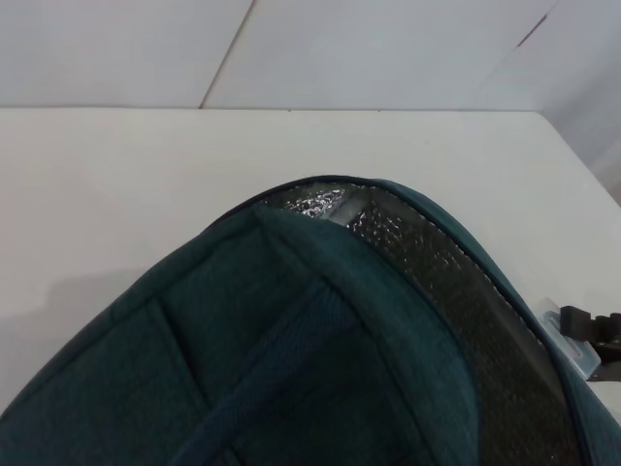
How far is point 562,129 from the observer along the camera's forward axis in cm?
103.0

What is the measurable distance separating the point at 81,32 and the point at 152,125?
9.7cm

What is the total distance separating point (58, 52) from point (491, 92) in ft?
1.807

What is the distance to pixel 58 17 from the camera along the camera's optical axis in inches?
14.45

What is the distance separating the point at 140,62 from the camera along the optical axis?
1.412 ft

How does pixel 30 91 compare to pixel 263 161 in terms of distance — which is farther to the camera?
pixel 263 161

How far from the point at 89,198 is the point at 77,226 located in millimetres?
26

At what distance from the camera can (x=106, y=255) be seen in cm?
37.5

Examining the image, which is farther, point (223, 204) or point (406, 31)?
point (406, 31)

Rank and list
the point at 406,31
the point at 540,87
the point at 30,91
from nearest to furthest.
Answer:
the point at 30,91, the point at 406,31, the point at 540,87

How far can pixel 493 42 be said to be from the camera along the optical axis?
0.655m

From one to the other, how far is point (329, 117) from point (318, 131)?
0.106ft

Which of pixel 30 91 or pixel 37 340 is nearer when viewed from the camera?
pixel 37 340

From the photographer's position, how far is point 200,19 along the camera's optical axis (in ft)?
1.393

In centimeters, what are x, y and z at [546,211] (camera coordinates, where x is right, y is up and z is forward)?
(29.7, 3.0, 73.1)

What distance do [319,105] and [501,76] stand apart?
0.909 ft

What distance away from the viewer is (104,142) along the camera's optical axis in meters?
0.431

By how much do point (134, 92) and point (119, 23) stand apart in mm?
69

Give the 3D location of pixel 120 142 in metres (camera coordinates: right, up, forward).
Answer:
(-0.136, 0.069, 0.439)

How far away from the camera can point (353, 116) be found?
24.84 inches

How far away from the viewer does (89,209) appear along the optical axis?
390 mm

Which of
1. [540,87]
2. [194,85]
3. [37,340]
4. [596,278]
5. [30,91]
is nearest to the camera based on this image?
[37,340]

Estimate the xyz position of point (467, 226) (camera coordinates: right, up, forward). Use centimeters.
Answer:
(17.0, 1.0, 61.8)
